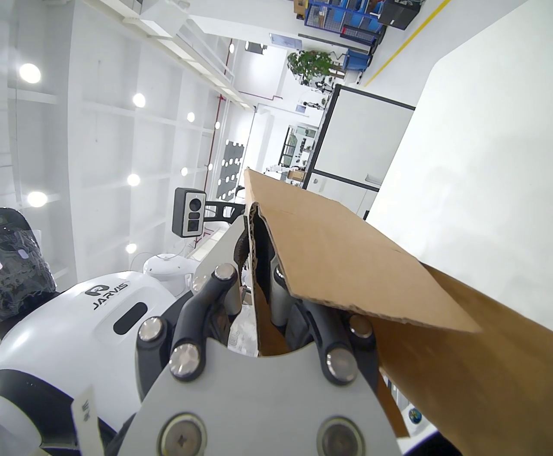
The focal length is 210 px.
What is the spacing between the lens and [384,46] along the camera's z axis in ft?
11.981

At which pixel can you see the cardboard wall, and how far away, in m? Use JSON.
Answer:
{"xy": [336, 259], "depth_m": 0.094}

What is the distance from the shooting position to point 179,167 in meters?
5.391

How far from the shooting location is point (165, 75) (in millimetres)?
4331

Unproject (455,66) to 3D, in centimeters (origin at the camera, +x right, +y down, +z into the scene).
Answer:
(42.4, -35.8, 43.0)

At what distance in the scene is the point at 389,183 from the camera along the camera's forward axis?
61.7cm

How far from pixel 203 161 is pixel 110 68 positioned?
325.2 cm

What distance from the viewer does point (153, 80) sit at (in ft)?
13.391

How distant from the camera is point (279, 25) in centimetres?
407.2

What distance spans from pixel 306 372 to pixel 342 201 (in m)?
1.047

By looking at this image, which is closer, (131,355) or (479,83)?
(131,355)

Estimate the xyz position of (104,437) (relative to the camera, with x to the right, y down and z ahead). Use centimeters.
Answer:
(-22.9, 29.8, 25.6)

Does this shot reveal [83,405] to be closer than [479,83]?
Yes

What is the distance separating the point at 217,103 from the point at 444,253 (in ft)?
24.114

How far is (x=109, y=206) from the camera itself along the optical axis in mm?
3822

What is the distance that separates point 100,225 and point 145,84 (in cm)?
286.5

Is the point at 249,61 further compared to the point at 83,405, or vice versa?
the point at 249,61

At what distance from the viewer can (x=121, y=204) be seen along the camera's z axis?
4.051 meters
